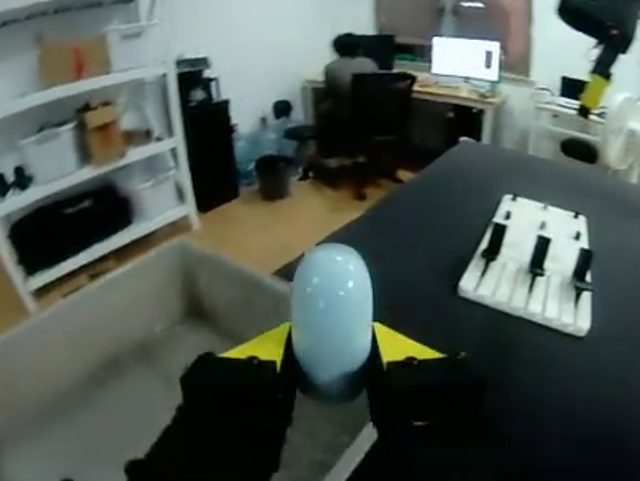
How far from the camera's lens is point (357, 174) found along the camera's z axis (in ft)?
8.019

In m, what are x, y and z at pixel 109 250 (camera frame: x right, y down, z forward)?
(-1.152, 0.089, 1.575)

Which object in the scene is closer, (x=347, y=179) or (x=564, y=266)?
(x=564, y=266)

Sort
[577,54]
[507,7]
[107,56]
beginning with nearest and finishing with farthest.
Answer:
[107,56] < [577,54] < [507,7]

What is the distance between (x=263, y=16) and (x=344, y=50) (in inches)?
28.77

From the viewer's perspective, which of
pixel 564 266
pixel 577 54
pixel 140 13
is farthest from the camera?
pixel 577 54

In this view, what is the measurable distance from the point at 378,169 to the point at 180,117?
1396 mm

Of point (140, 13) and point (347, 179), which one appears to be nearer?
point (140, 13)

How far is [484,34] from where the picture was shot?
7.547 feet

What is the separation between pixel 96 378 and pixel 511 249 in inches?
19.04

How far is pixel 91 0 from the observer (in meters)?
1.060

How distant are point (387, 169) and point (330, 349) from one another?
234.0 centimetres

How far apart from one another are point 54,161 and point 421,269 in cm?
160.6

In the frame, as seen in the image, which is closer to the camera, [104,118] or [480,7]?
[104,118]

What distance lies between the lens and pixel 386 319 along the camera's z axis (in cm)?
30.7

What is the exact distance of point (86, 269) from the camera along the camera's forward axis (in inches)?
59.35

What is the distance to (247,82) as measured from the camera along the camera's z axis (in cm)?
223.6

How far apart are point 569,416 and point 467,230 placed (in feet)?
0.996

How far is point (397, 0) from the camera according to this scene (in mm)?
2660

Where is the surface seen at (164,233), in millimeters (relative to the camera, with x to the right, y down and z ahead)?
(-947, -24, 1895)

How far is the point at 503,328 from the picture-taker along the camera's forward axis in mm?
280

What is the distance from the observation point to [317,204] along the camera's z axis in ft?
7.110

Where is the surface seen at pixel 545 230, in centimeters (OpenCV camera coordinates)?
(33.6, -0.6, 42.0)
